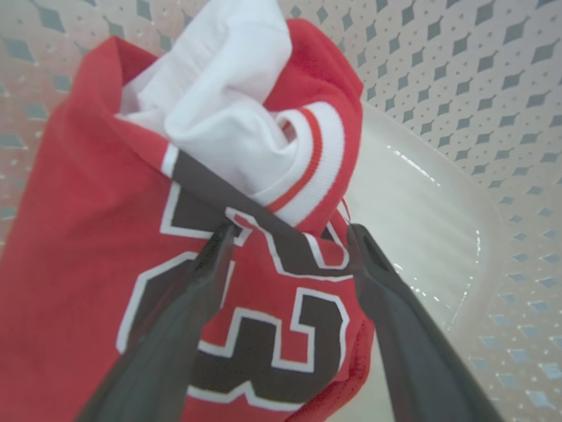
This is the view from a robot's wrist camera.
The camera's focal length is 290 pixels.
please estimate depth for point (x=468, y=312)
In this image, the depth of point (x=468, y=312) is roughly 0.141 meters.
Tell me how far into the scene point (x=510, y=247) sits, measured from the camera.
From where the picture was taken, point (x=510, y=247) is about 0.134 meters away.
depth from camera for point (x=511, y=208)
The distance between the lens and point (x=511, y=208) is 0.132 meters.
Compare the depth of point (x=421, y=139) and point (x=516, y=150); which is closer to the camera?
When point (x=421, y=139) and point (x=516, y=150) are compared by distance to the camera, the closer is point (x=516, y=150).
